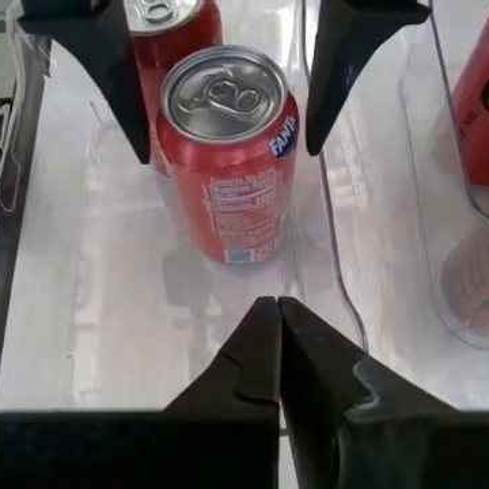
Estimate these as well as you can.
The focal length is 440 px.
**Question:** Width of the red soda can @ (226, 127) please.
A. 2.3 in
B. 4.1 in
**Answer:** A

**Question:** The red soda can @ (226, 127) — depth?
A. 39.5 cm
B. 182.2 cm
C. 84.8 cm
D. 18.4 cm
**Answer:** D

